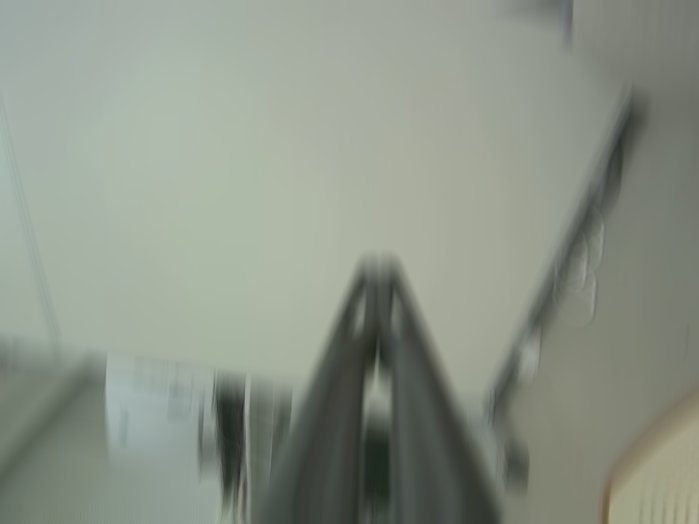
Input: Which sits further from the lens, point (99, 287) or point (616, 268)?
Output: Point (99, 287).
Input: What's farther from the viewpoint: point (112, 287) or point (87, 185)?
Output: Point (112, 287).
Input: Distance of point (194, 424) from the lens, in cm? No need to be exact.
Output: 130cm.
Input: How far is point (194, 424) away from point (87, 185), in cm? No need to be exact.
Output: 91cm.
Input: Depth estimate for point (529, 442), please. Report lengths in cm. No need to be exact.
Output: 87cm.
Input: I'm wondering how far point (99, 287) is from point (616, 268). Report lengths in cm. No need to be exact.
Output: 114cm.
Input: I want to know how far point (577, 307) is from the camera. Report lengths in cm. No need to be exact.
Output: 75cm.
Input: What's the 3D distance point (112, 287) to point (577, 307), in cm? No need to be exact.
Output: 107cm.
